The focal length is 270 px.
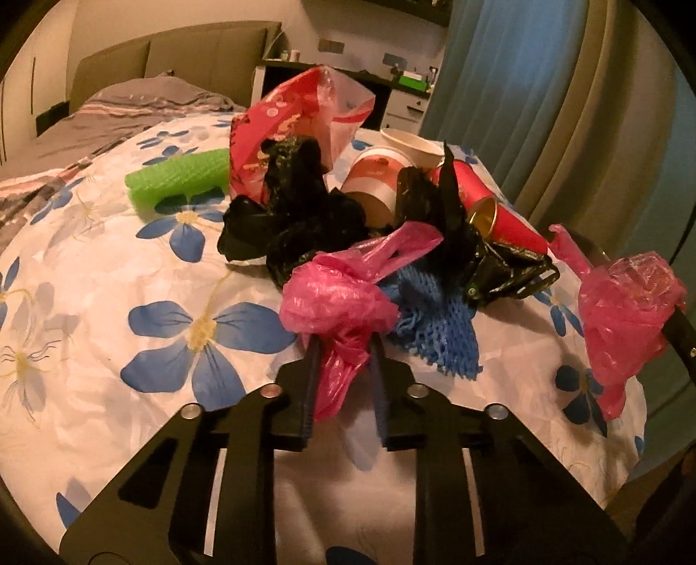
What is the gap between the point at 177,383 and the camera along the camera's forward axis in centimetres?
10.7

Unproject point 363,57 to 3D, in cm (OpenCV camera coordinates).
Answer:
(12.5, -153.6, 137.5)

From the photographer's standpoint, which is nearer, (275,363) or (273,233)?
(275,363)

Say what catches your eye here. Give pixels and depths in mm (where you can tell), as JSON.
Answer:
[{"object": "green foam net", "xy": [182, 181]}, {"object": "flowered tablecloth", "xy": [130, 304], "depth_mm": 127}, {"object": "crumpled pink plastic bag", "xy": [335, 300], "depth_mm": 118}, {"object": "red patterned bag", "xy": [278, 126], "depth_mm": 148}]

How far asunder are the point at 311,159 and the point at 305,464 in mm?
160

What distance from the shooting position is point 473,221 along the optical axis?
0.28 metres

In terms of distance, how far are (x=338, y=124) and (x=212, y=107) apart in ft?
4.31

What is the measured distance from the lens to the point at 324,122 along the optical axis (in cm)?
15.2

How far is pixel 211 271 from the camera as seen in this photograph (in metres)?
0.17

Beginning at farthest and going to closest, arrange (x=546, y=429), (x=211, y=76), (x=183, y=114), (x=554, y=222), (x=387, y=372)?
(x=211, y=76)
(x=183, y=114)
(x=554, y=222)
(x=546, y=429)
(x=387, y=372)

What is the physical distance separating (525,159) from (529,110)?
16.0 cm

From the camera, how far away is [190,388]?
0.11m

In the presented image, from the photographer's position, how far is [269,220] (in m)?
0.15

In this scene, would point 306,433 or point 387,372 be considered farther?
point 387,372

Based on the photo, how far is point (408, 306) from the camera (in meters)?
0.17

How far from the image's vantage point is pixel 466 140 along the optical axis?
838 millimetres

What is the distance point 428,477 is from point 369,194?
177 millimetres

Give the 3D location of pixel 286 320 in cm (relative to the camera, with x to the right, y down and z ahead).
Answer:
(-2.8, 2.1, 12.3)
